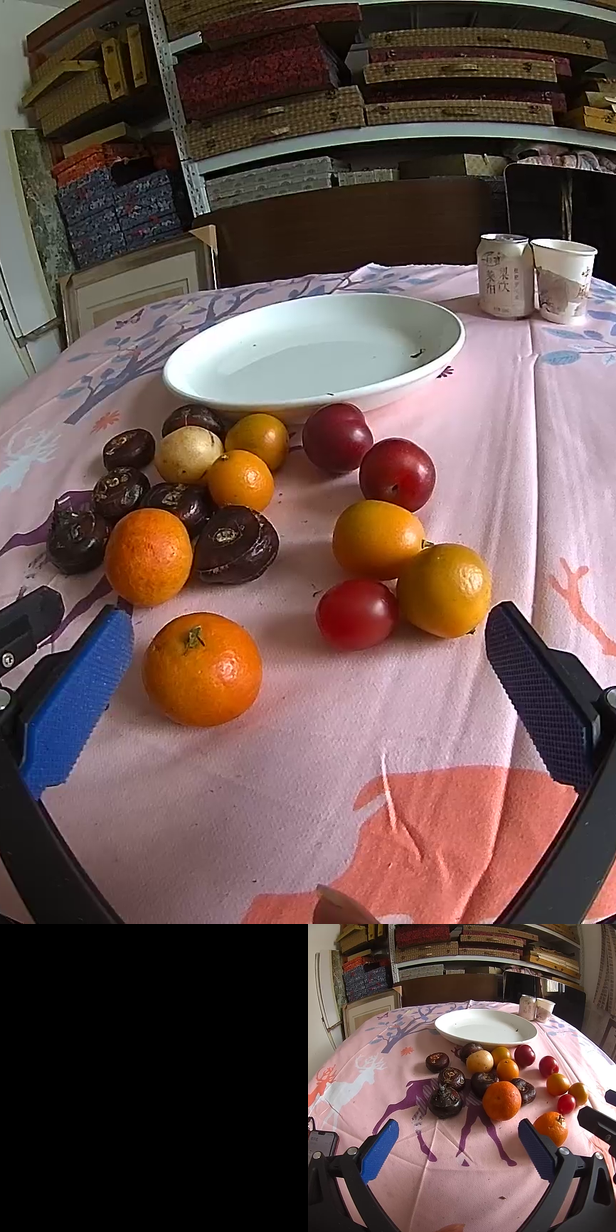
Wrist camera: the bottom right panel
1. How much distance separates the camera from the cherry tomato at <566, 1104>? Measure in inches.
about 6.2 in
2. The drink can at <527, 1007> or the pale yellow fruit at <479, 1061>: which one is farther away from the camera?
the drink can
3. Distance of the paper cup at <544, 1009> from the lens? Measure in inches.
about 15.9 in
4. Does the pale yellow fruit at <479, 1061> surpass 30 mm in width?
yes
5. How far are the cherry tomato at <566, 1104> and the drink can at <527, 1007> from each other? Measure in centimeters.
about 39.8 cm
